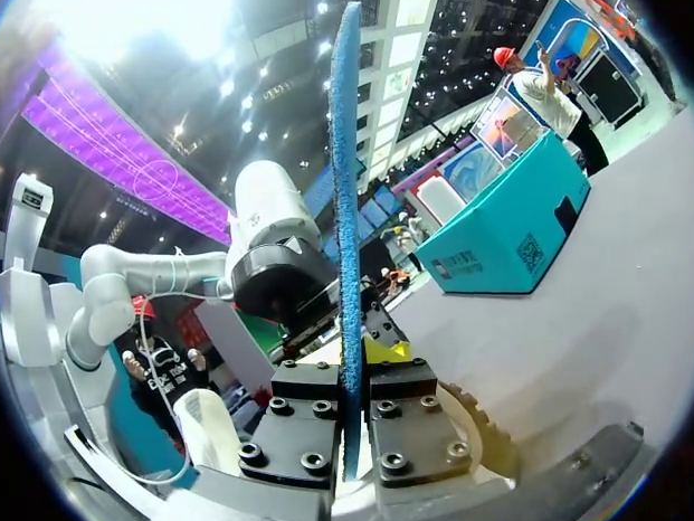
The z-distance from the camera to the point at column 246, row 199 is 11.8 inches.
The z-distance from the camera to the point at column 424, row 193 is 309.6 inches.
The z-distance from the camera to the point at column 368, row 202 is 327.7 inches.
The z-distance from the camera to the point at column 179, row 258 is 21.3 inches.
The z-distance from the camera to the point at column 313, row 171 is 311.2 inches.
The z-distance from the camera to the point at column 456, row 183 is 289.2 inches.
